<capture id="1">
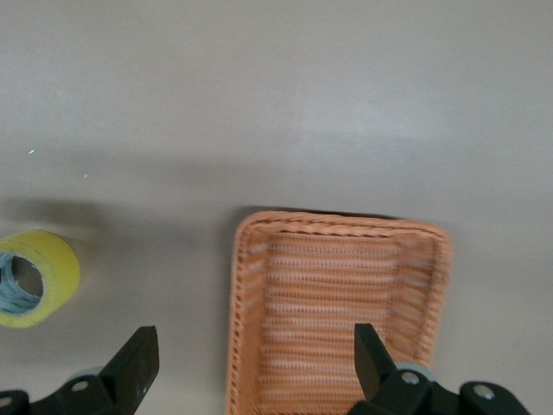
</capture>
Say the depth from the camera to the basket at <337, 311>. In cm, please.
Depth: 45 cm.
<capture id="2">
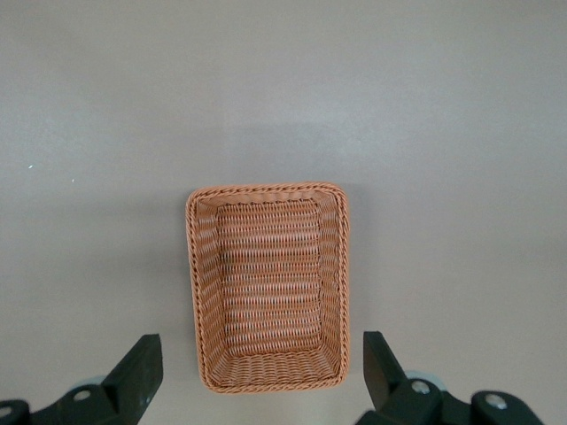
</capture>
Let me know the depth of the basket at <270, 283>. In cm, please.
It's about 59 cm away.
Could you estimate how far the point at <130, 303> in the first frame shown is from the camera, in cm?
Somewhere near 44 cm.
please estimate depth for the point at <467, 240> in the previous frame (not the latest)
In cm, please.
The depth is 43 cm.
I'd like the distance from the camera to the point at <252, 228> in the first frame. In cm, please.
About 37 cm.
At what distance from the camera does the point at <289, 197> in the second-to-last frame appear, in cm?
It's 42 cm away.
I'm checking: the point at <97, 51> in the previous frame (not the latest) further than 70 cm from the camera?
no
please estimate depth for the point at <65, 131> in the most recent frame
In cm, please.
Close to 54 cm.
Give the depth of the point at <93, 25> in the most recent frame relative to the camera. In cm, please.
It's 52 cm away.
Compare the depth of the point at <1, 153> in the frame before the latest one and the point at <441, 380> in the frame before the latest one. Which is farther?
The point at <441, 380> in the frame before the latest one, by depth.
